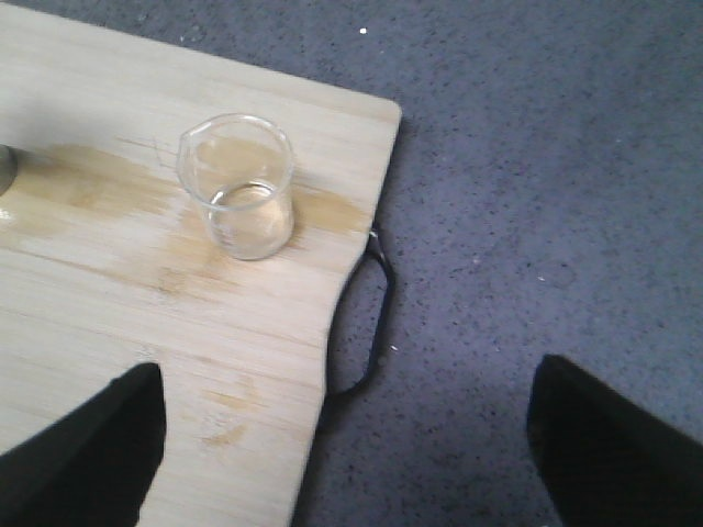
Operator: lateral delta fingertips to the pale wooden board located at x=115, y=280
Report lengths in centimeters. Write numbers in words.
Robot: Left: twelve centimetres
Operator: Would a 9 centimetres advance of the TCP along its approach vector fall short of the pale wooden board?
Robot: Yes
